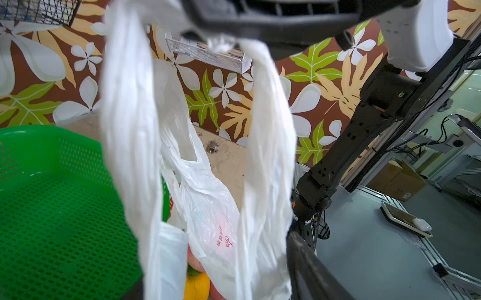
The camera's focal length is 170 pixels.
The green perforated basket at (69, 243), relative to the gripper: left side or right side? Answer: left
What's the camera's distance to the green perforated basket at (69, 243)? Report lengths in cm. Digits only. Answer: 29.2
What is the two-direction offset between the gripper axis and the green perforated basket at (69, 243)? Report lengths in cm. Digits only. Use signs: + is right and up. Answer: (-29.5, -18.3)
